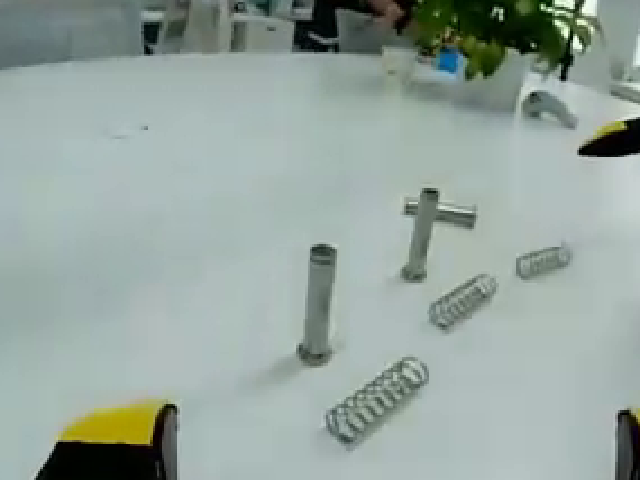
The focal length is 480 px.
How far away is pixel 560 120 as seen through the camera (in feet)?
2.792

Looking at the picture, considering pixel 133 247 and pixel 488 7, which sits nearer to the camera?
pixel 133 247

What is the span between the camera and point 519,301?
0.278 m

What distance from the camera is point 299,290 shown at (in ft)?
0.895

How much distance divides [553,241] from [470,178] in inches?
5.65

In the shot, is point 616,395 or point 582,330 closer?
point 616,395

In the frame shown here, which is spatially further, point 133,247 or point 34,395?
point 133,247

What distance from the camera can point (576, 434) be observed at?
0.181 meters

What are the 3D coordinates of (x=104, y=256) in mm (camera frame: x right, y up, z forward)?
(-137, -13, 280)

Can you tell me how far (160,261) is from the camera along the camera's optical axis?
285 mm

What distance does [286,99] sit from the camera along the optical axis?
72.2cm

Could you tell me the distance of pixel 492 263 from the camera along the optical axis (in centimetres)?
31.9

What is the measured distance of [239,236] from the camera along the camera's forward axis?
323mm

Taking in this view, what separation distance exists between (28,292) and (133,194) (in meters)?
0.147

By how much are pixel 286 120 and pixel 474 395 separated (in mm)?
486

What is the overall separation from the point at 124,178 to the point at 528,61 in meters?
0.763

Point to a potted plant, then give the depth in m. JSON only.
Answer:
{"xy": [497, 7], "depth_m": 0.734}

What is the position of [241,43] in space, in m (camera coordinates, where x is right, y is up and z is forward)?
(-0.538, 1.226, 2.828)
